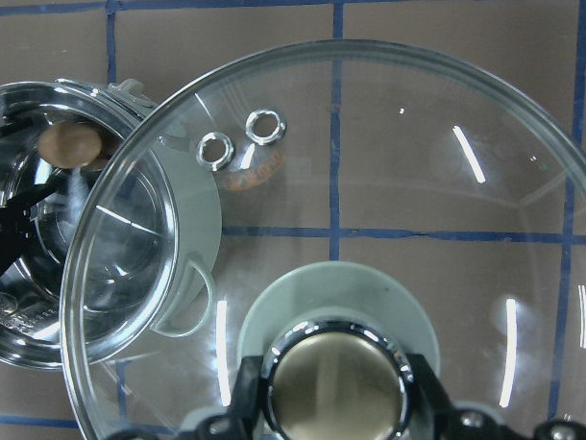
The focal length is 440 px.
**Which one is more distant from the lens: pixel (x=2, y=305) or pixel (x=141, y=111)?**
pixel (x=2, y=305)

**Give me the range from the camera to pixel (x=559, y=316). (Unit: centimeters)**
44.9

**Depth to pixel (x=575, y=124), please. (Unit: centimeters)**
42.8

**i need the depth for pixel (x=96, y=432)
(Unit: centimeters)**
20.0

**What is the depth value of pixel (x=572, y=346) (centimeters)?**
45.1

**What is the depth value of pixel (x=314, y=153) (centimeters)?**
45.8

